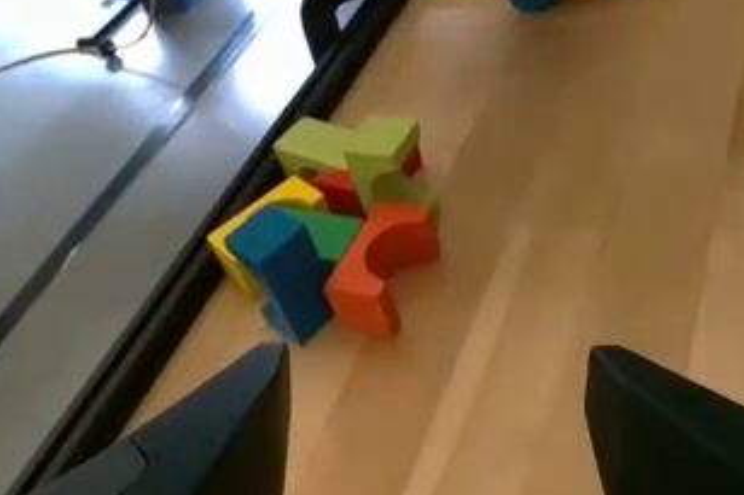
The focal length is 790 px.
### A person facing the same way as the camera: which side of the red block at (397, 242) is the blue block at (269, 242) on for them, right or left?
left

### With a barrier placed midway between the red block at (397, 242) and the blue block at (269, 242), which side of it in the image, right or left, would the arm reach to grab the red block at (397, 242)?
right

